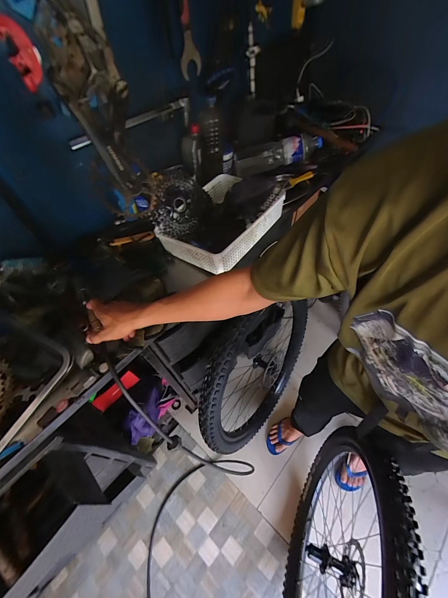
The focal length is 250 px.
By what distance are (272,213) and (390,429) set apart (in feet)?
1.964

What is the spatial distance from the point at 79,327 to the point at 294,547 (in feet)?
3.779

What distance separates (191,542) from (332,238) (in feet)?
4.353

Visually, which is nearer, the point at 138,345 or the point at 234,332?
the point at 138,345

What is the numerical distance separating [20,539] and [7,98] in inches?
37.64

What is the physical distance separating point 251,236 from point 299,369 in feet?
3.286

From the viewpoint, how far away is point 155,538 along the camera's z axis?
1027 mm

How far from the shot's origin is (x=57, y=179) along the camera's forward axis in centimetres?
65.0

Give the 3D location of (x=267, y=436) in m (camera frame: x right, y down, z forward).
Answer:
(0.207, 0.653, 1.182)

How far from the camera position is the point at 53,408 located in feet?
1.736

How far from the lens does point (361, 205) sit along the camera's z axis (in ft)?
0.707

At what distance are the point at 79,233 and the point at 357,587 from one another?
1228mm

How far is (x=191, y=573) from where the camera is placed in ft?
3.178

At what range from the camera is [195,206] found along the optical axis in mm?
775

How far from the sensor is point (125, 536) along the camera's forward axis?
1.030 meters

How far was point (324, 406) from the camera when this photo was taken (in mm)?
733

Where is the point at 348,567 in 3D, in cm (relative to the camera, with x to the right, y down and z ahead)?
(34.7, 74.8, 69.7)

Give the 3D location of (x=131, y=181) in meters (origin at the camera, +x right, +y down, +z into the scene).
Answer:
(-0.187, -0.236, 0.503)

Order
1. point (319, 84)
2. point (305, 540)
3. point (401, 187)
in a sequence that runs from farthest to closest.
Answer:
point (319, 84), point (305, 540), point (401, 187)

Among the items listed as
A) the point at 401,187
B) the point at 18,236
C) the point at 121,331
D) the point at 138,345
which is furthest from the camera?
the point at 18,236

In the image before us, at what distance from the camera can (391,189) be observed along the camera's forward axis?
19.7 centimetres

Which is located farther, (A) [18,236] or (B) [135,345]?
(A) [18,236]
